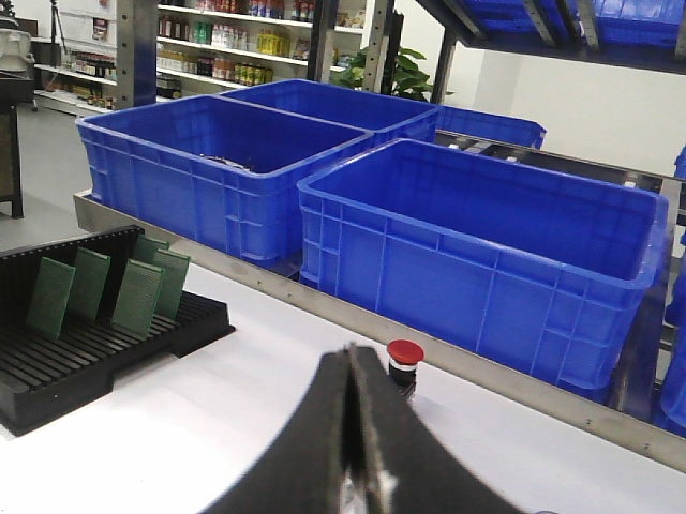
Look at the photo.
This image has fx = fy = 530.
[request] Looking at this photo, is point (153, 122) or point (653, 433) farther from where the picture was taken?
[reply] Point (153, 122)
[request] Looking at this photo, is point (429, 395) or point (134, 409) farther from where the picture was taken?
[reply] Point (429, 395)
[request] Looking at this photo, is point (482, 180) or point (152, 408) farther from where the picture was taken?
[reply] Point (482, 180)
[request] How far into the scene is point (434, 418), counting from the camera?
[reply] Approximately 56.4 centimeters
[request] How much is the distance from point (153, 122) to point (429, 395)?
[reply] Approximately 77.1 centimeters
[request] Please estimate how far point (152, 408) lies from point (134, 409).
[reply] Approximately 1.6 centimeters
